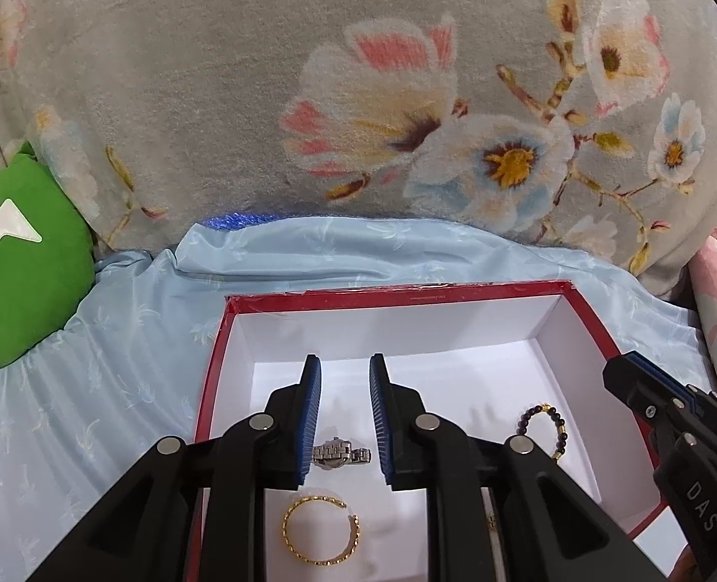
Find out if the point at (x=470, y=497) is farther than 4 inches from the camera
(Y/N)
N
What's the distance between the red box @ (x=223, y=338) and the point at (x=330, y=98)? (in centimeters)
The distance is about 23.5 centimeters.
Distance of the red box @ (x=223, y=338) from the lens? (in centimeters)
I'd estimate 20.7 centimeters.
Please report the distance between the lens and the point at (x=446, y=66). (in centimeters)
About 22.6 centimeters.
